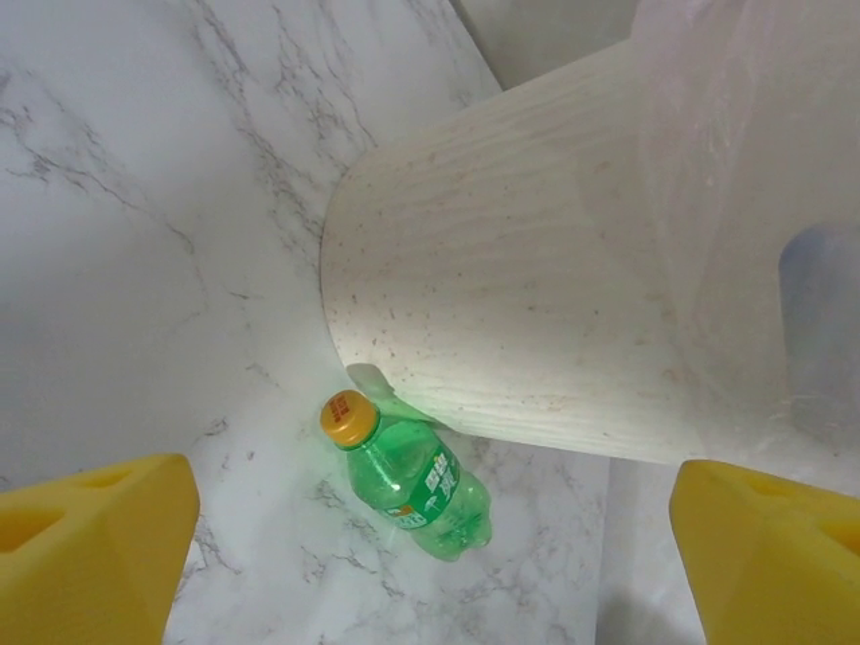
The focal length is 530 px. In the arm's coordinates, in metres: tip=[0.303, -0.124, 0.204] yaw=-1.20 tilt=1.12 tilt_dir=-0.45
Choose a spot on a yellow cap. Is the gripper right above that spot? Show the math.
Yellow cap: at (350, 419)
Where the gripper would land: (25, 432)
Offset right in the picture ~ 0.139 m
Offset up in the picture ~ 0.003 m
Picture right, in the arm's axes = (cos(yaw), sin(yaw)) = (cos(-1.20), sin(-1.20)) = (0.362, -0.932)
Picture up, in the arm's axes = (-sin(yaw), cos(yaw)) = (0.932, 0.362)
Move = offset right * picture right + offset up * picture up = 0.139 * (0.362, -0.932) + 0.003 * (0.932, 0.362) = (0.053, -0.128) m
Goal = tip + move = (0.303, -0.124) + (0.053, -0.128) = (0.356, -0.252) m
Length of the move = sqrt(0.053**2 + (-0.128)**2) = 0.139 m
Lined up (within 0.02 m)? 0.139 >= 0.02, so no
